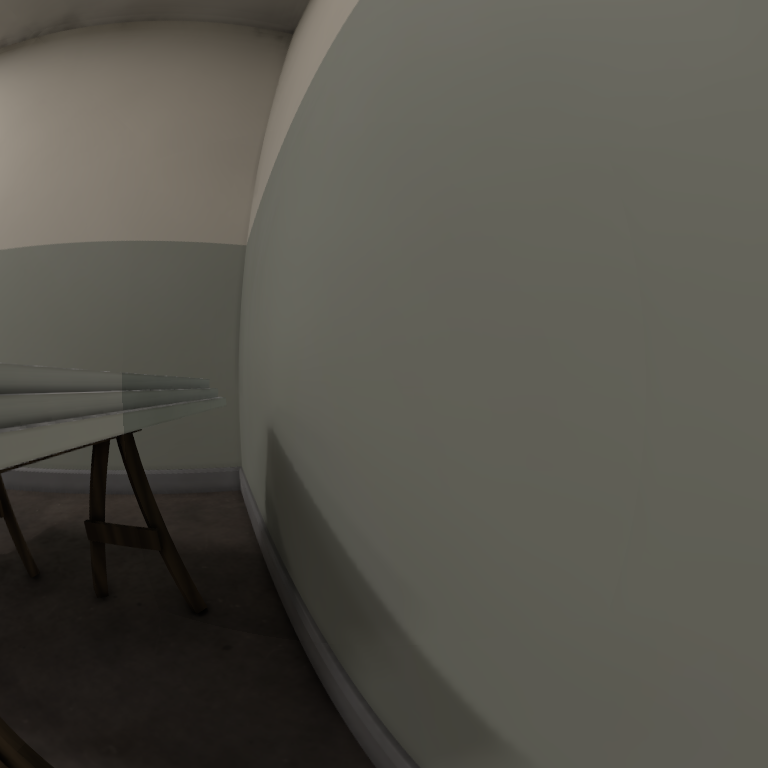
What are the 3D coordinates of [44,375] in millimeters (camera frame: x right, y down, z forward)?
(-203, -5, 125)

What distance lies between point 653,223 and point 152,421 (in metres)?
0.35

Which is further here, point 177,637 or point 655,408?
point 177,637

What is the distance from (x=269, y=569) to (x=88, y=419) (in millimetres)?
654

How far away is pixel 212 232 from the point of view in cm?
120.6

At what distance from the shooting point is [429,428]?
0.537 feet

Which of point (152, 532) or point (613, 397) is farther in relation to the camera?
point (152, 532)

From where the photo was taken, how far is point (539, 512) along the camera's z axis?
104mm

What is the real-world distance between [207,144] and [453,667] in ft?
6.16

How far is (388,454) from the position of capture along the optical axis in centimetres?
20.0

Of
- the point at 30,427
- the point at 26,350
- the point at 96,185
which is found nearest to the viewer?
the point at 30,427

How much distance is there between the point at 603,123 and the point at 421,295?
0.12 m

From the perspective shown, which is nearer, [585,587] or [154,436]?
[585,587]

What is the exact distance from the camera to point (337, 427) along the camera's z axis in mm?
275

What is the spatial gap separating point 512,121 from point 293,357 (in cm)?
36.0

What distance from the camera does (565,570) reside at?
9.1 centimetres

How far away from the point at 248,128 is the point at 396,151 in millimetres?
1697

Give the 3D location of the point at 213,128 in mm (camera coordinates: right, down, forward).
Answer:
(-844, -1264, 1153)

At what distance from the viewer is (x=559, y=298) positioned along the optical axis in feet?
0.32

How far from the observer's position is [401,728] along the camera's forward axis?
17.9cm

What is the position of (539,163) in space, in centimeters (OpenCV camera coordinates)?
(5.9, -8.4, 9.7)

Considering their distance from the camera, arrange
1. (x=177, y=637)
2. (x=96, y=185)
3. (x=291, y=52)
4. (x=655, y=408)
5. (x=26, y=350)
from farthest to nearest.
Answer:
(x=291, y=52), (x=96, y=185), (x=26, y=350), (x=177, y=637), (x=655, y=408)

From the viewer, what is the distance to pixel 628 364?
0.08m
